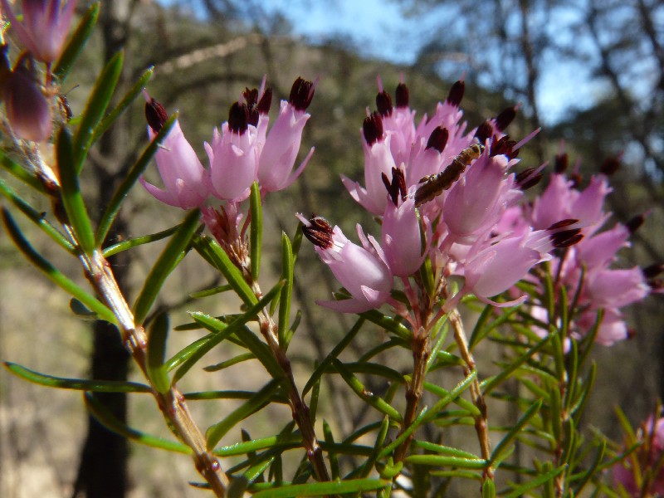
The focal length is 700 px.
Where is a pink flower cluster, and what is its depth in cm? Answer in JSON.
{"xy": [436, 207], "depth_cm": 4.9}
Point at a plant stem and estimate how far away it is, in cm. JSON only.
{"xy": [293, 394], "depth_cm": 4.4}
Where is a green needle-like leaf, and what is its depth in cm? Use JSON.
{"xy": [75, 382], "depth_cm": 3.9}
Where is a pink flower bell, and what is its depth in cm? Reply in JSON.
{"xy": [285, 139], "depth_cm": 4.8}
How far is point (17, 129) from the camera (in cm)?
3.7
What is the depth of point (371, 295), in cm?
4.5
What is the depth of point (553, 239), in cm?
4.9
